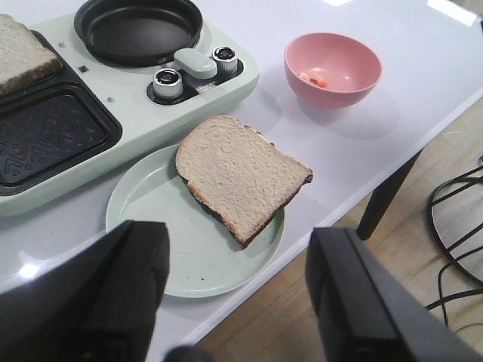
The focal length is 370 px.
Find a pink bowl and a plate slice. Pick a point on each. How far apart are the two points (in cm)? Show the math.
Pink bowl: at (351, 68), depth ~ 54.7 cm
Plate slice: at (210, 264), depth ~ 37.2 cm
Gap in the image plane ~ 30.9 cm
Depth gap = 54.7 - 37.2 = 17.5 cm
Distance = sqrt(gap in the image plane**2 + depth gap**2) = sqrt(30.9**2 + 17.5**2) = 35.5 cm
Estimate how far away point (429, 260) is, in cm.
126.0
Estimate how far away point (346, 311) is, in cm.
7.7
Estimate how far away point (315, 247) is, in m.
0.105
